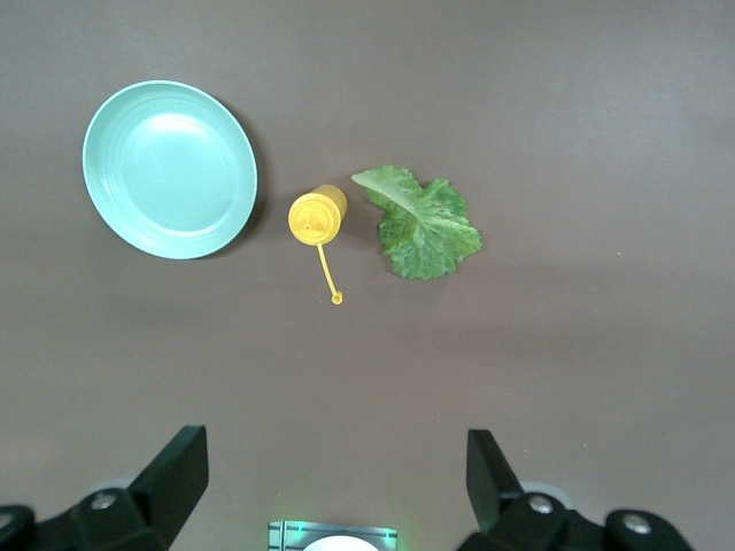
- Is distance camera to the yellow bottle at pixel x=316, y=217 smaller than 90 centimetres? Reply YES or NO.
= YES
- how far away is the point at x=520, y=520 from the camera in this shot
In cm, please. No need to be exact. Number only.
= 10
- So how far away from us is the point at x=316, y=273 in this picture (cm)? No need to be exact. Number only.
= 56
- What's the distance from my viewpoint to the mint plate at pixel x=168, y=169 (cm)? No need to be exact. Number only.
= 52
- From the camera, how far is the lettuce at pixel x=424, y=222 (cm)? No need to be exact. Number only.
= 52
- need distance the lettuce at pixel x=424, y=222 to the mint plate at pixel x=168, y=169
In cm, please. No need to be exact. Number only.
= 31
